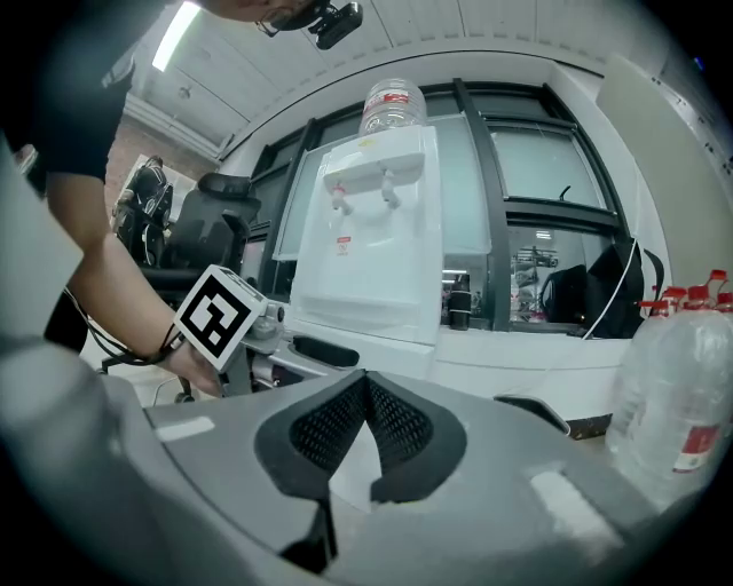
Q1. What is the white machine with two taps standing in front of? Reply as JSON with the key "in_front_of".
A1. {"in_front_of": "dark-framed windows"}

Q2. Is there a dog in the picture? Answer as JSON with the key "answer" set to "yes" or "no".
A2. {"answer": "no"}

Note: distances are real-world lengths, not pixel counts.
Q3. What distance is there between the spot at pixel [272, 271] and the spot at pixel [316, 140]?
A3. 63.1 inches

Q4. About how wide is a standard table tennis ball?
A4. About 40 millimetres

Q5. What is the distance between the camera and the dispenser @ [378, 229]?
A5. 12.8 inches

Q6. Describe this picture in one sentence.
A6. A wide-angle view over a gripper's jaws shows a white water dispenser in front of dark-framed windows, with a person's arm and a black-and-white marker cube on the left and clear bottles with red caps on the right.

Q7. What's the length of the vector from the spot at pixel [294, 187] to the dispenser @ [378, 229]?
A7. 63.7 inches

